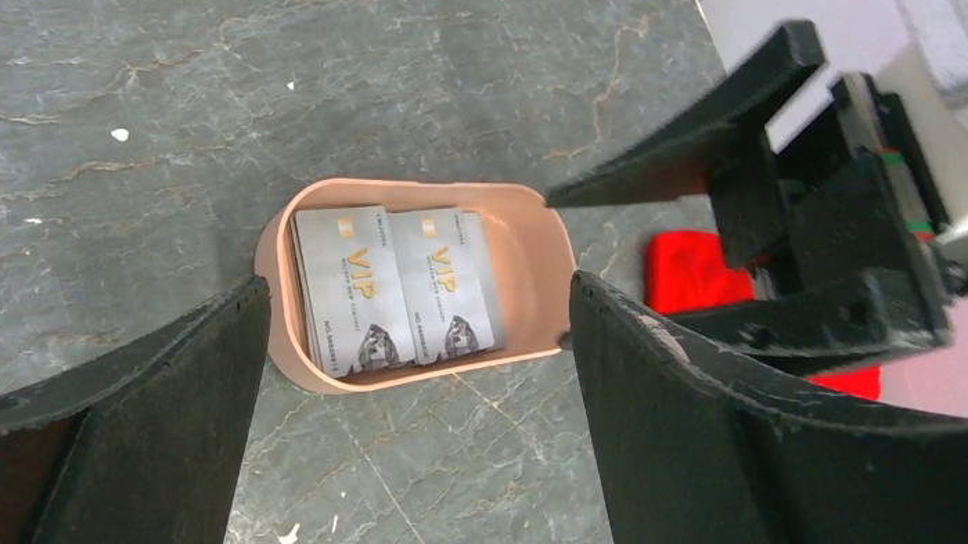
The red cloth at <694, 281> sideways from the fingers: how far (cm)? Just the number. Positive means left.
-22.2
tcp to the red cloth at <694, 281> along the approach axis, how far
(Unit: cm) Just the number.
18.3
